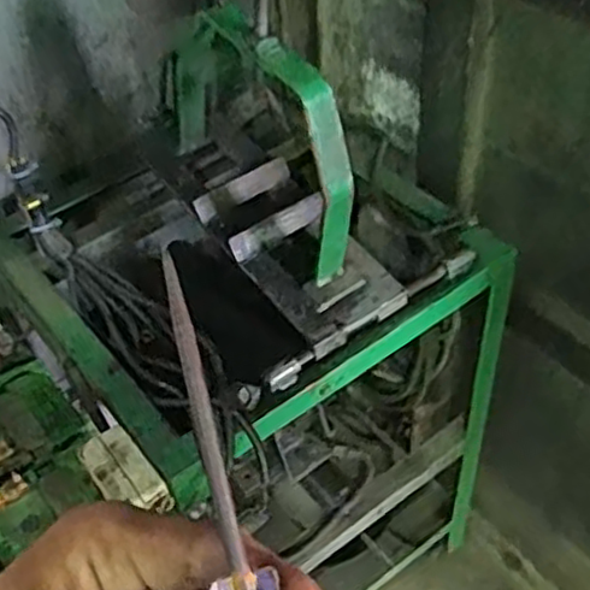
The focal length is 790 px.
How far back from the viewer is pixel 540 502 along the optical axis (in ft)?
4.801

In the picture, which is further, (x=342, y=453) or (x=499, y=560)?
(x=499, y=560)

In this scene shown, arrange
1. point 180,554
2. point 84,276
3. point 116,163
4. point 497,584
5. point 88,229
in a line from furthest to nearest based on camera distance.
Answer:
point 497,584
point 116,163
point 88,229
point 84,276
point 180,554

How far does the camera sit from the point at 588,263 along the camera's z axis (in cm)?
111.5

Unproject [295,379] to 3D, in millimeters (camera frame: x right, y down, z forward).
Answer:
(0, 94, 877)

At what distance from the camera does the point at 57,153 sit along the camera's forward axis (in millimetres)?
1226

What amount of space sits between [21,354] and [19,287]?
0.129m

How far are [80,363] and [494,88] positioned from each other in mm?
638

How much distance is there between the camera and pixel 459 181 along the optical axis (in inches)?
47.13

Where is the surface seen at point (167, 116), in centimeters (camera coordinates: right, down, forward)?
(-16.9, -23.6, 104.2)

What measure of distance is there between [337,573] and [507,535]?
33.7cm

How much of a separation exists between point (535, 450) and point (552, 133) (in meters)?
0.613

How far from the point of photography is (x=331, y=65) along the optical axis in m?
1.351

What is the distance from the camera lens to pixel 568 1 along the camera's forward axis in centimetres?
89.7

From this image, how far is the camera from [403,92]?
1.263m

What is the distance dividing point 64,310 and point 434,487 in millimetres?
908

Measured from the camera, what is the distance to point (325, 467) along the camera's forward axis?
120.8cm

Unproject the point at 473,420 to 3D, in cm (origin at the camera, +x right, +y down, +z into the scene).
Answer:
(28.9, 20.5, 129.8)

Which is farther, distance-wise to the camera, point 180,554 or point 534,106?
point 534,106

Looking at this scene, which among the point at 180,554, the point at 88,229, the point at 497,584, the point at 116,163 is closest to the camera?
the point at 180,554

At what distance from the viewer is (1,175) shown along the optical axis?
3.820ft

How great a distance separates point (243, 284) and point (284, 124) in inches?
9.93

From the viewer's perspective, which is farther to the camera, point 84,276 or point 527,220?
point 527,220
